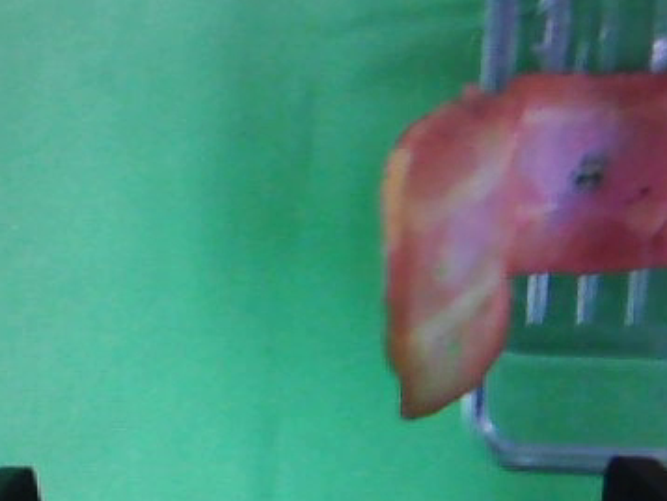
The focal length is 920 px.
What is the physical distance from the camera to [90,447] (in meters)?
0.232

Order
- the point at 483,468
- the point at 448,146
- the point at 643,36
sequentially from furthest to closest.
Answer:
the point at 483,468 > the point at 643,36 > the point at 448,146

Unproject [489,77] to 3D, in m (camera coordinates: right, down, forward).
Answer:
(0.034, -0.037, 0.201)

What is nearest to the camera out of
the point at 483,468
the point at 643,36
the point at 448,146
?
the point at 448,146

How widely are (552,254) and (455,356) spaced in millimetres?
77

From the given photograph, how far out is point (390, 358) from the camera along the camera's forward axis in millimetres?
128

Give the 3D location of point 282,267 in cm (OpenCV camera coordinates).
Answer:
(-1.2, 0.4, 21.9)

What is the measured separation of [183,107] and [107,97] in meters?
0.018

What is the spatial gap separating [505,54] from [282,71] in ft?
0.164

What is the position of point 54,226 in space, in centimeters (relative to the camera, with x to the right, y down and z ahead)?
(-6.7, -0.6, 22.2)

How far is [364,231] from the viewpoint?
0.708 feet

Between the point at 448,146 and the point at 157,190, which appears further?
the point at 157,190

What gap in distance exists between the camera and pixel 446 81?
0.683 feet

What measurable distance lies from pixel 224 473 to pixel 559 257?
3.87 inches

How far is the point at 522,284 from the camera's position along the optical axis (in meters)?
0.214

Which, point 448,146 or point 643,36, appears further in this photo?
point 643,36

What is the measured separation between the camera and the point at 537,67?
0.205 meters

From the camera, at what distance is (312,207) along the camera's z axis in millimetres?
216

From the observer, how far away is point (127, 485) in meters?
0.233

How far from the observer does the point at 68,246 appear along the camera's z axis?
8.78 inches

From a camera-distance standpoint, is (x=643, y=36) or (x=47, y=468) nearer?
(x=643, y=36)

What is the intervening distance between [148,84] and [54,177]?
0.032 metres
